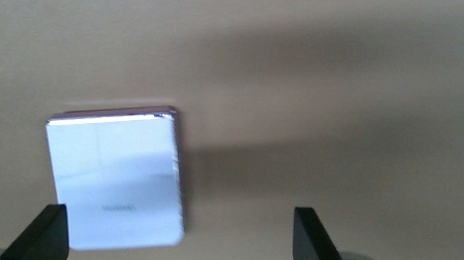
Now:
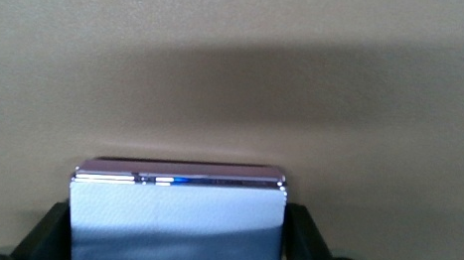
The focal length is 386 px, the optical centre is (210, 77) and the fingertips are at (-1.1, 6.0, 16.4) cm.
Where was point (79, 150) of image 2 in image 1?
[52, 109]
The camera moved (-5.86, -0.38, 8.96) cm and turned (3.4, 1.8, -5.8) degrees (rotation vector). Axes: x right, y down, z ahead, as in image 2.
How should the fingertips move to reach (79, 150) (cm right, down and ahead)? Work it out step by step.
Match in image 1: (52, 109)
Lens distortion: small
Corrected for the turn = (52, 109) rotated by (-3.4, -1.8, 5.8) degrees = (33, 116)
Shift in x = 33 - 79 = -46 px
Pixels from centre = 33 - 210 = -177 px
Depth = (focal length * move right - pixels from centre * move ahead) / shift = (386 * (-5.86) - (-177) * 8.96) / (-46) = (-2261.96 - (-1585.92)) / (-46) = -676.04 / (-46) = 14.7 cm
Right of the camera = (x - centre x) * depth / focal length = (79 - 210) * 14.7 / 386 = -5.0 cm
Down from the camera = (y - centre y) * depth / focal length = (150 - 77) * 14.7 / 386 = 2.8 cm
Offset = (right, down, depth) - fingertips = (-5.0, 2.8, 14.7) - (-1.1, 6.0, 16.4) = (-3.9, -3.2, -1.7) cm
Between the fingers? no
